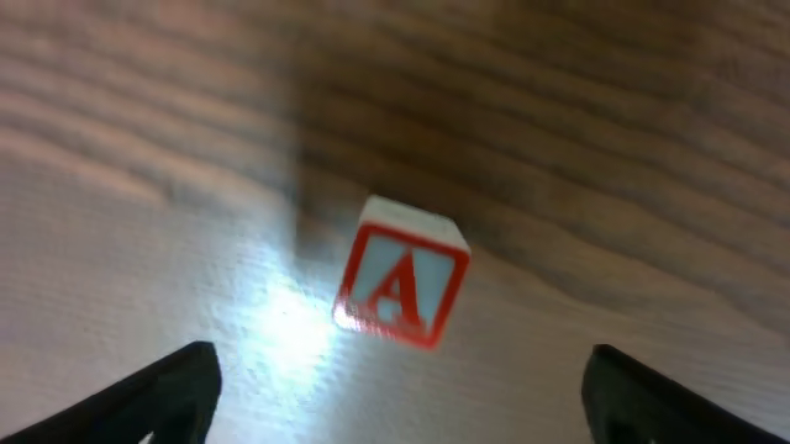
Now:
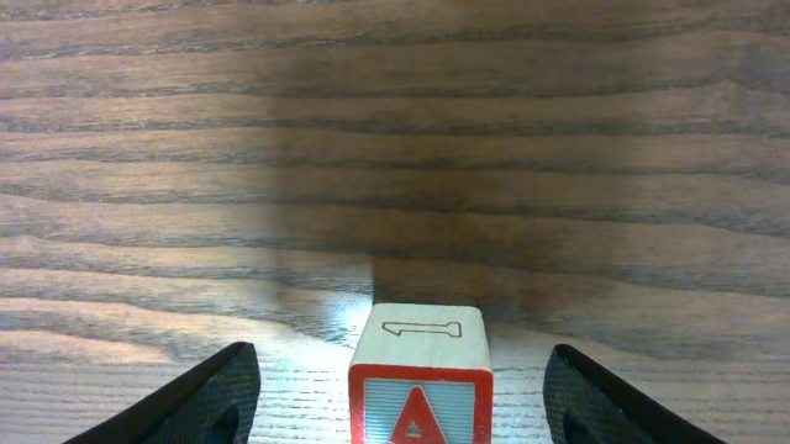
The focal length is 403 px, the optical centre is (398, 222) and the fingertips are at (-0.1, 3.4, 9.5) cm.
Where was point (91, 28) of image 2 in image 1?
out of view
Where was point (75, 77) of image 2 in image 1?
out of view
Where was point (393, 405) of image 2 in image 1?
[386, 260]
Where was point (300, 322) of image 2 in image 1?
[302, 201]
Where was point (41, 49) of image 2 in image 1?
out of view
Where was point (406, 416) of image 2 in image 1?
[394, 272]
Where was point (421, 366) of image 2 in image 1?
[417, 234]
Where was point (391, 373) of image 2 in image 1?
[393, 234]
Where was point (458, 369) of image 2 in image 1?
[445, 243]
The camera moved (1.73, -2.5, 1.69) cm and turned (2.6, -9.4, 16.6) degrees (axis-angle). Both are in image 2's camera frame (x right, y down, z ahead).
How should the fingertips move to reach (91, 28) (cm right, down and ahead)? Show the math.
In image 1: out of view, so can't triangulate
Depth by eye: about 10.3 cm
Right of the camera: about -8.0 cm
Down from the camera: about -5.0 cm
From the fingertips = (right, down, depth) - fingertips = (-8.0, -5.0, 10.3) - (-0.1, 3.4, 9.5) = (-7.9, -8.4, 0.8) cm
If I closed now, would that point be between the fingertips? no
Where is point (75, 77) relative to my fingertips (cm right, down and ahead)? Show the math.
In image 1: out of view, so can't triangulate
Depth by eye: about 10.6 cm
Right of the camera = (x - centre x) * depth / focal length = (75 - 398) * 10.6 / 403 = -8.5 cm
Down from the camera = (y - centre y) * depth / focal length = (77 - 222) * 10.6 / 403 = -3.8 cm
From the fingertips = (right, down, depth) - fingertips = (-8.5, -3.8, 10.6) - (-0.1, 3.4, 9.5) = (-8.4, -7.2, 1.1) cm
If I closed now, would that point be between the fingertips? no
